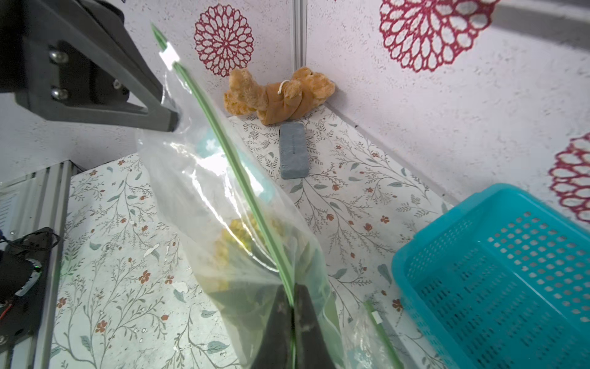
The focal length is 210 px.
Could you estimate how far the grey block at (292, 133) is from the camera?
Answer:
21.3 inches
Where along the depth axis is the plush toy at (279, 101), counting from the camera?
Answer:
21.7 inches
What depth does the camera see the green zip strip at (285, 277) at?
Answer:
3.6 inches
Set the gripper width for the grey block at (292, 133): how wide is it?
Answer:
2.6 inches
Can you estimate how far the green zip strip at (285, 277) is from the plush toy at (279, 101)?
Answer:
20.4 inches
